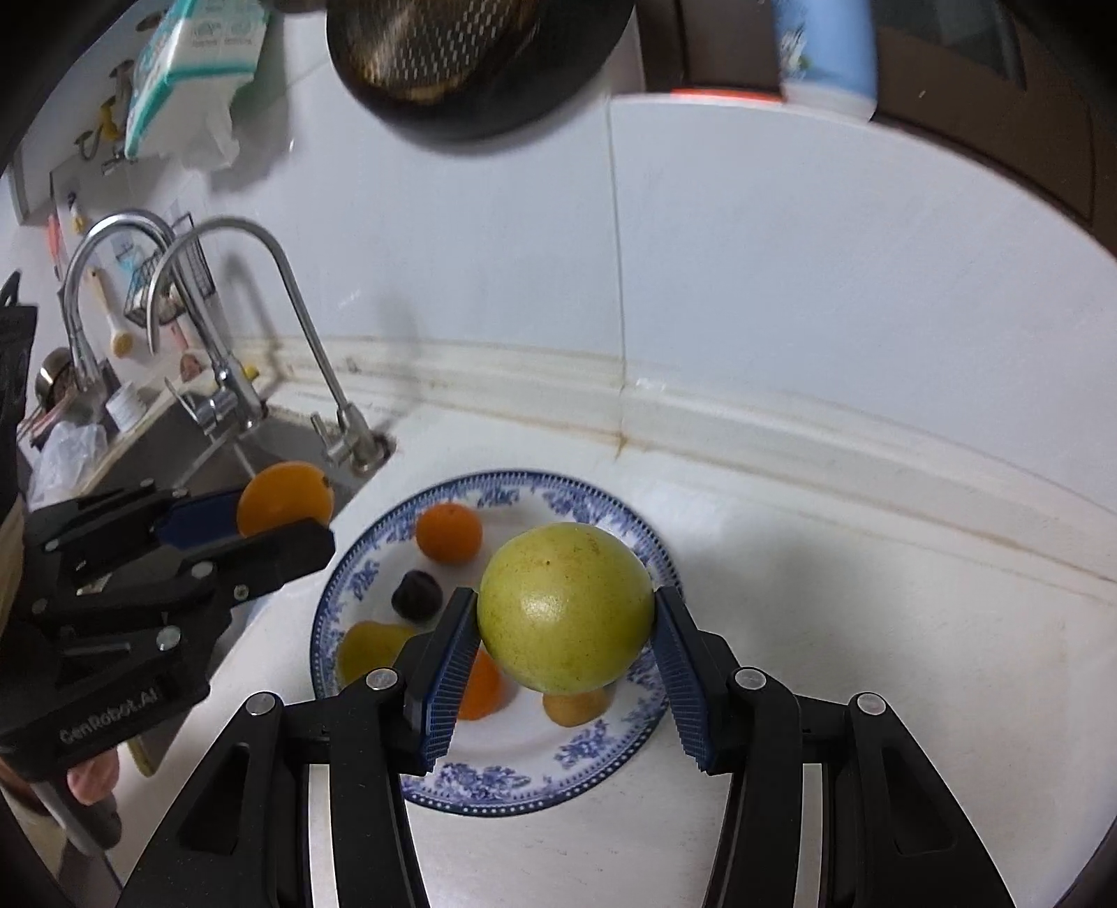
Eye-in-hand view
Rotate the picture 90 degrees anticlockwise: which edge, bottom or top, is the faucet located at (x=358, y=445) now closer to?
bottom
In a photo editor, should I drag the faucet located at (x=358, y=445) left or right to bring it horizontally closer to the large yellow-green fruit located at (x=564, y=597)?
right
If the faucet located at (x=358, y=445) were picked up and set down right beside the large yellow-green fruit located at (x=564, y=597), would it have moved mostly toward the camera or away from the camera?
toward the camera
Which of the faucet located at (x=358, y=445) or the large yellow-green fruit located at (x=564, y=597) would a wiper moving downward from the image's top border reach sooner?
the faucet
